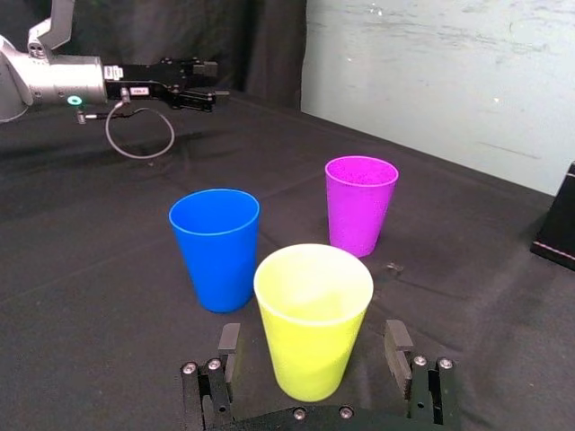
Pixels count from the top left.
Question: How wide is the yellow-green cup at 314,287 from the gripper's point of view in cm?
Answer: 5.5 centimetres

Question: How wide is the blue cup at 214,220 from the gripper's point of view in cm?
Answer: 5.3 centimetres

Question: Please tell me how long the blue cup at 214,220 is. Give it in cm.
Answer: 9.5 centimetres

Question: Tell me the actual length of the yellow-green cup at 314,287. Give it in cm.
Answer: 8.9 centimetres

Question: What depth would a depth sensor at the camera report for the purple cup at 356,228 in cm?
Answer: 31.2 centimetres

